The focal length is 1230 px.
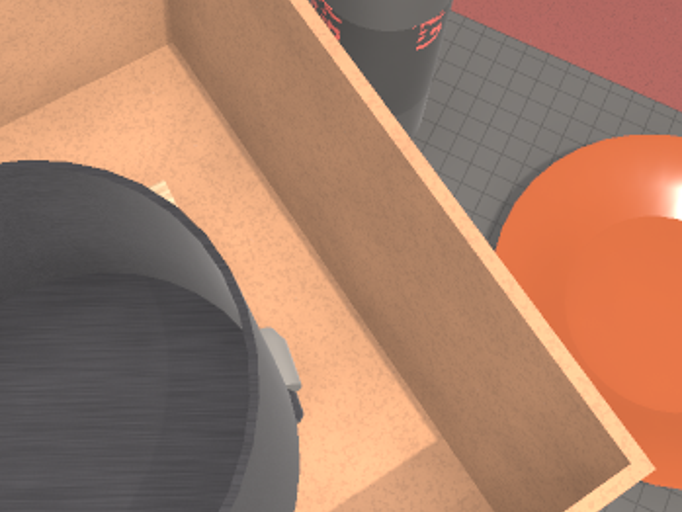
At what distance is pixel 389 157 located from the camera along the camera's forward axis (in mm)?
412

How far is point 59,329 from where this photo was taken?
494mm

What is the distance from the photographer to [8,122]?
578 mm

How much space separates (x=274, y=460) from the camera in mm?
409

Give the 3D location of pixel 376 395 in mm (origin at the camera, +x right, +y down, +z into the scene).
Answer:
(15, 61, 541)

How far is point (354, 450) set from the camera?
1.745 feet

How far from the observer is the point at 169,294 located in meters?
0.49

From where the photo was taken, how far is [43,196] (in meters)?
0.44

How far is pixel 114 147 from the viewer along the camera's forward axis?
57.8 centimetres

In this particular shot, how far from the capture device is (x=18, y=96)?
564 mm
